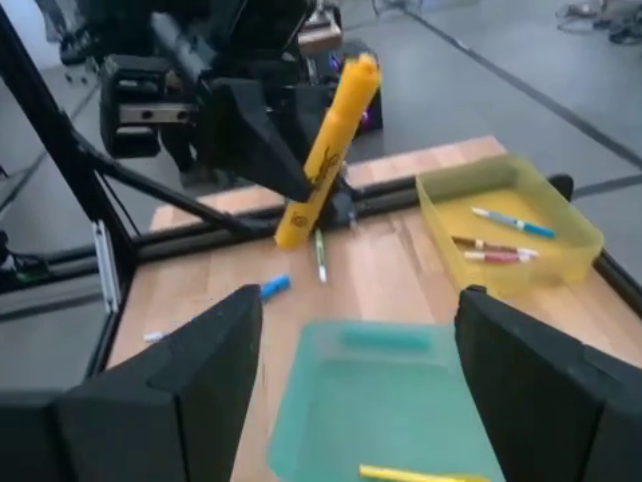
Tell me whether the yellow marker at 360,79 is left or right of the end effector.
right
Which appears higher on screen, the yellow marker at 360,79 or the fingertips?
the yellow marker at 360,79
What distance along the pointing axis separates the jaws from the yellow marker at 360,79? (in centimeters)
13.8
